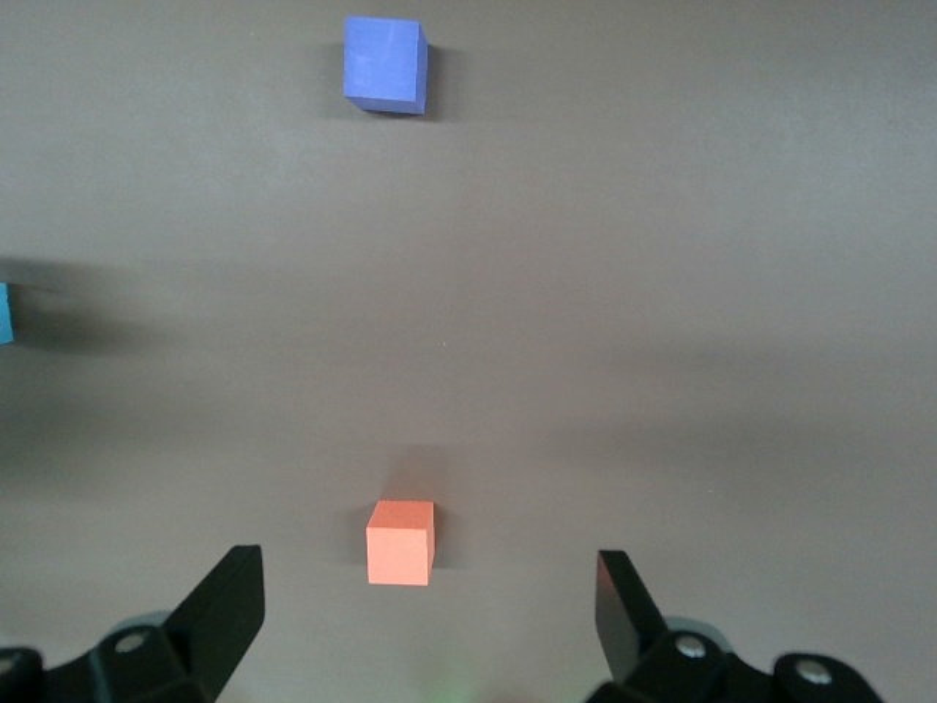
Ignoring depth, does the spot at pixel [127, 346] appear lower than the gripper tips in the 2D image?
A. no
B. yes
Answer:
A
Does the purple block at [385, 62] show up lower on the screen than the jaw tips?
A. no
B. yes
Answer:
A
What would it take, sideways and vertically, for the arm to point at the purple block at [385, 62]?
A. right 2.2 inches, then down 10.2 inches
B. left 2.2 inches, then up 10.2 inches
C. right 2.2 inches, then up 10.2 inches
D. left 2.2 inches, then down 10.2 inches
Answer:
B
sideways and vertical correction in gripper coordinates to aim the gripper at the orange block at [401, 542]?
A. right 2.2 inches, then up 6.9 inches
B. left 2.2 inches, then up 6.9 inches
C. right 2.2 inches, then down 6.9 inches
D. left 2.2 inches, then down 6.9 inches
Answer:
D
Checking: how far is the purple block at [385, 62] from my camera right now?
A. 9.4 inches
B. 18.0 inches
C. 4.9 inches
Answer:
B
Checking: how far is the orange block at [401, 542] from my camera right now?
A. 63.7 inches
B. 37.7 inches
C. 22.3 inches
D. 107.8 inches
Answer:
C
